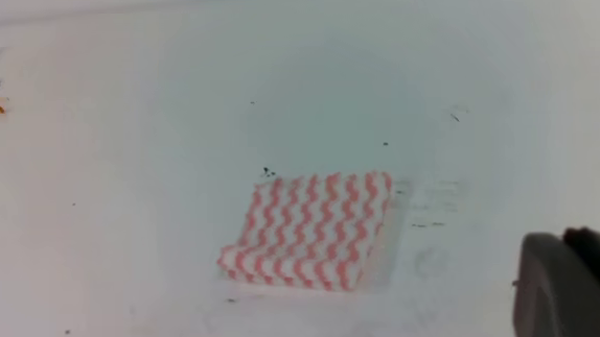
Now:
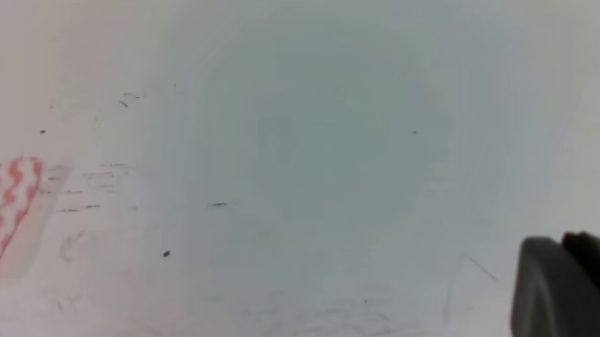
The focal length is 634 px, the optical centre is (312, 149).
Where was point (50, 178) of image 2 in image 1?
[397, 192]
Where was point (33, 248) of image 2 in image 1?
[392, 259]
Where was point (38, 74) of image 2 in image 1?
[373, 85]
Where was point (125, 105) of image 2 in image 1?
[456, 120]
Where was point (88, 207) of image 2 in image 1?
[434, 223]
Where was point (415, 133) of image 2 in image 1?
out of view
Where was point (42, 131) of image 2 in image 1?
[384, 145]
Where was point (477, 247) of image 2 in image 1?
out of view
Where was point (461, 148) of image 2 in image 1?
out of view
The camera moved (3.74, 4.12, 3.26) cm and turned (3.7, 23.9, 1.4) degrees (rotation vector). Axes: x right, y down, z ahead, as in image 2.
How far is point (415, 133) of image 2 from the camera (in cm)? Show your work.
Same point in image 1: out of view, so can't triangulate
Depth ~ 41.4 cm
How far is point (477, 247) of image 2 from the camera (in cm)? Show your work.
Same point in image 1: out of view, so can't triangulate
Depth ~ 32.3 cm
